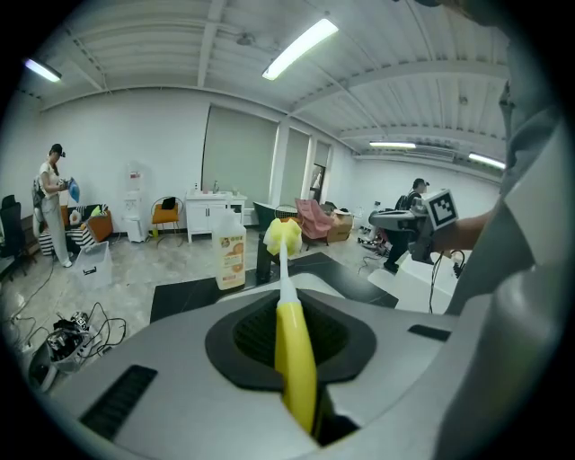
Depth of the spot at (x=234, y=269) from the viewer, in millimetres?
405 millimetres
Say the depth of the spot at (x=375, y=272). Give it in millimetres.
1909 millimetres
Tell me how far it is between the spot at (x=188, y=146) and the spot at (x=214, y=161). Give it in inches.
21.8 inches
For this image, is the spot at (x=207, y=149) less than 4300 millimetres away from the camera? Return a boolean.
true
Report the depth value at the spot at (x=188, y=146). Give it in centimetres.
186.5 centimetres
